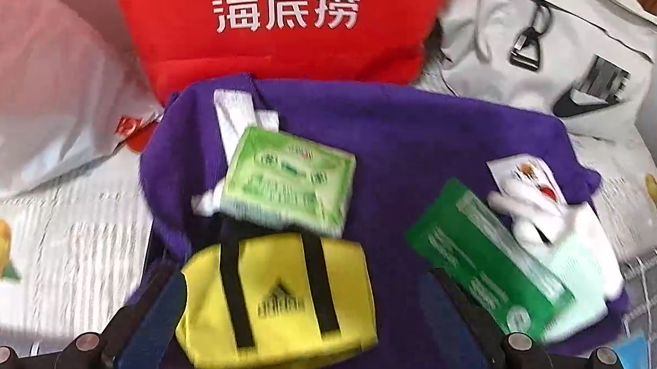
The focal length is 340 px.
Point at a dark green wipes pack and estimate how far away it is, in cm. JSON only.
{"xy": [487, 261], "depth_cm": 19.7}
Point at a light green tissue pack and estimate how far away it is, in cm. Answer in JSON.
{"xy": [290, 184], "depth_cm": 19.6}
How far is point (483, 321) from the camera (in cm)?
7.7
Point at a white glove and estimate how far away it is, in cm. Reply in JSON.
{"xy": [565, 234], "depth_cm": 18.7}
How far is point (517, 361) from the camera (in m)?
0.061
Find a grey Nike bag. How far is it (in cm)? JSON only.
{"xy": [565, 40], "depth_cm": 21.4}
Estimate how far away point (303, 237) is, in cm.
18.7
